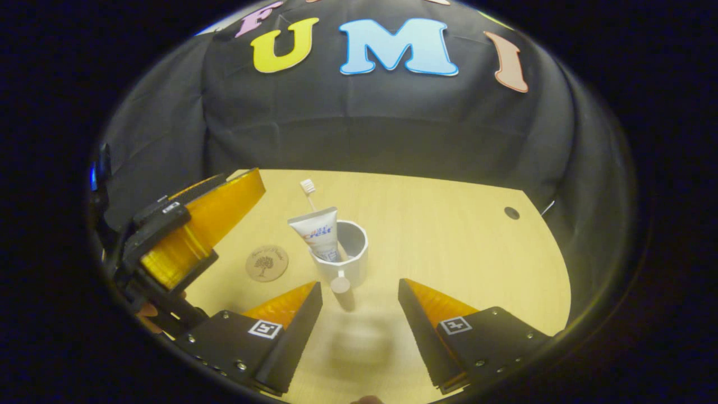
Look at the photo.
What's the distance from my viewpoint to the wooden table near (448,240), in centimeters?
About 32.4 cm from the camera.
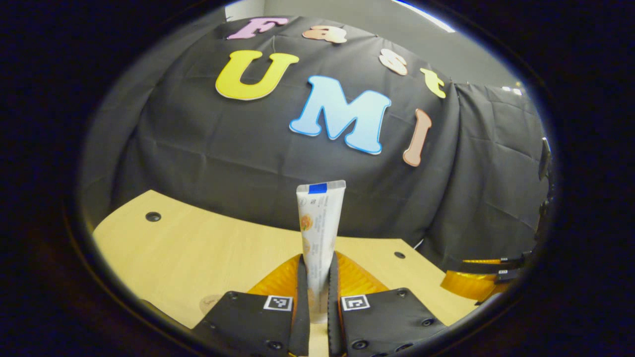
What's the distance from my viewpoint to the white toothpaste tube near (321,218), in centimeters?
About 10.3 cm from the camera.
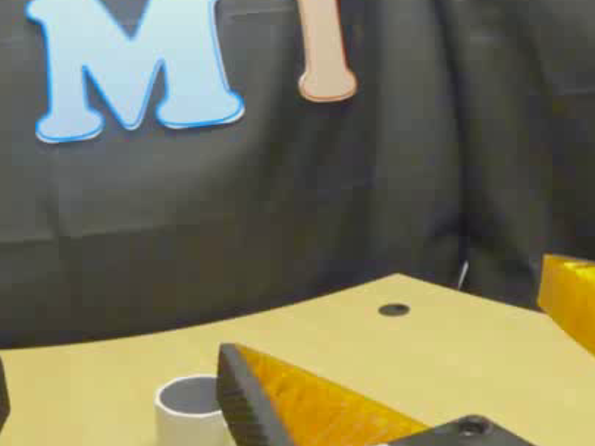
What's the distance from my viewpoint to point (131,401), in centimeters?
About 55.0 cm from the camera.
